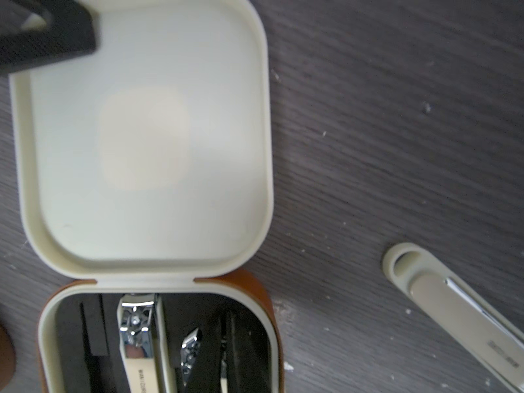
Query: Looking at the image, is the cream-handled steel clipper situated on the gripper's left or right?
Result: right
